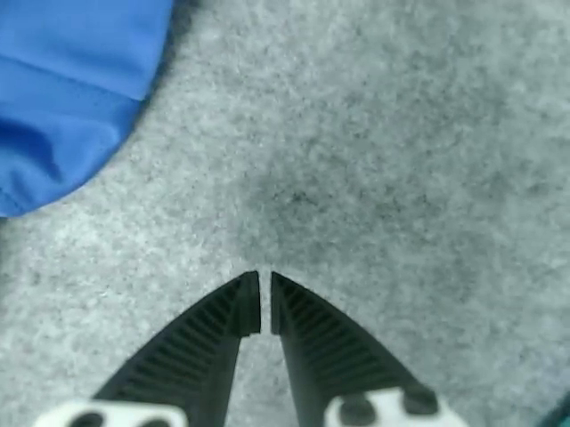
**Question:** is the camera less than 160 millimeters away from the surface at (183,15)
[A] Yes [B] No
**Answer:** [A] Yes

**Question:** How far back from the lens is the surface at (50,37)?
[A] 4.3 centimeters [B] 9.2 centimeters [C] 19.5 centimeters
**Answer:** [B] 9.2 centimeters

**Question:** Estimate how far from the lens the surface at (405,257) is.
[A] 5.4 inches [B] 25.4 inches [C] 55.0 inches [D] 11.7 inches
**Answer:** [A] 5.4 inches

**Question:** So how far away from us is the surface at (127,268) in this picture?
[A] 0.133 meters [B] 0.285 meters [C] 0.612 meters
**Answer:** [A] 0.133 meters

